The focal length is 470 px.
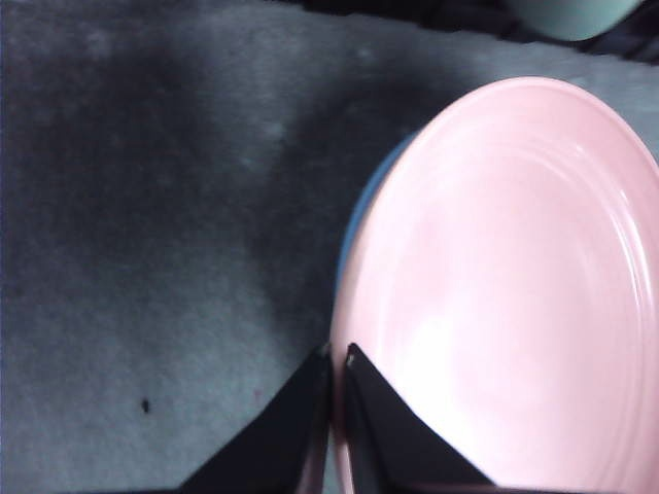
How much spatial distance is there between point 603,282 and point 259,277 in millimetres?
154

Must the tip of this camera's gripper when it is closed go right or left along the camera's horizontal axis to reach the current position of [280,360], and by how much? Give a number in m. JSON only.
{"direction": "left", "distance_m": 0.026}

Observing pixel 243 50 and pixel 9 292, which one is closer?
pixel 9 292

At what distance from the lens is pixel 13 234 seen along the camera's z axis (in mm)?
161

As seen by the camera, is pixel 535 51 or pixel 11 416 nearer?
pixel 11 416

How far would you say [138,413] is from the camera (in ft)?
0.57

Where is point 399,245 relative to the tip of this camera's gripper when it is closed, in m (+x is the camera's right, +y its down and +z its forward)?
(0.020, -0.030, 0.037)

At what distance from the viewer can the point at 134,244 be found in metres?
0.18

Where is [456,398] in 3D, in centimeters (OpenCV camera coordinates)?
(4.3, 5.4, 16.7)

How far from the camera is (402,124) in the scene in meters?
0.24

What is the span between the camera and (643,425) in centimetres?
20.4

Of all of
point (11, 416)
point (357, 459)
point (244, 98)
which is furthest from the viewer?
point (244, 98)

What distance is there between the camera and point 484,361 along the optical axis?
0.18 meters

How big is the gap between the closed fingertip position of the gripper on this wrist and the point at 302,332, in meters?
0.09

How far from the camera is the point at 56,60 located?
172mm

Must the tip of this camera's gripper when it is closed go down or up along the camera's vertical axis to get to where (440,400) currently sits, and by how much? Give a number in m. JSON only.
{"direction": "down", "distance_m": 0.024}

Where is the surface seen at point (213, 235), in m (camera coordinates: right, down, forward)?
(-0.051, -0.005, 0.193)

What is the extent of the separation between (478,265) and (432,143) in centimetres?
5.1

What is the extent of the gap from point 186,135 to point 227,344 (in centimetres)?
8.7

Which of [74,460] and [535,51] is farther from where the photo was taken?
[535,51]

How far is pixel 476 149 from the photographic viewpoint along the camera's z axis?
0.586ft

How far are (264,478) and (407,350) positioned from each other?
9.4cm

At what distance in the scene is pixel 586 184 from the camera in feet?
0.69

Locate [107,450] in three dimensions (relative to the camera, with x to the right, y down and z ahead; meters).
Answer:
(-0.083, 0.073, 0.169)

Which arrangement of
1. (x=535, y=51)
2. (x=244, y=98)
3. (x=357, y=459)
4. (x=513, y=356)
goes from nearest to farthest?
(x=357, y=459) < (x=513, y=356) < (x=244, y=98) < (x=535, y=51)

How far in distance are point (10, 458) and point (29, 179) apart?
0.10 m

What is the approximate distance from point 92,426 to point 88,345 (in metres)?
0.03
